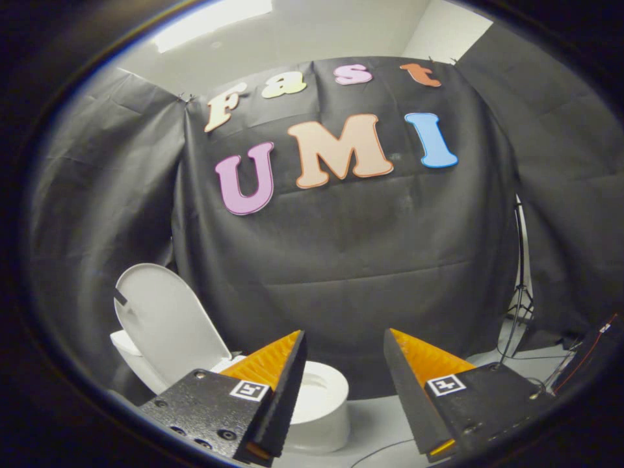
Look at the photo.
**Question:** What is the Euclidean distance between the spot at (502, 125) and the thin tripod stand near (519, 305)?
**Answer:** 101.0 cm

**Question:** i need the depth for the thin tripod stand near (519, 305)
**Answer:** 50.7 cm

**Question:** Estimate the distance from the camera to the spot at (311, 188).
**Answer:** 73.6 cm

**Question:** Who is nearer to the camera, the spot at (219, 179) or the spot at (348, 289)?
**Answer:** the spot at (348, 289)

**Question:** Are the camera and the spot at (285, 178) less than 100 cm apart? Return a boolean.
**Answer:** true

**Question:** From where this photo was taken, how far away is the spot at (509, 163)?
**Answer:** 56.8 cm

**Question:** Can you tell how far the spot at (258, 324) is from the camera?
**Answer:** 75.8 cm

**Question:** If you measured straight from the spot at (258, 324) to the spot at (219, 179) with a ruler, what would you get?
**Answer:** 72.1 cm

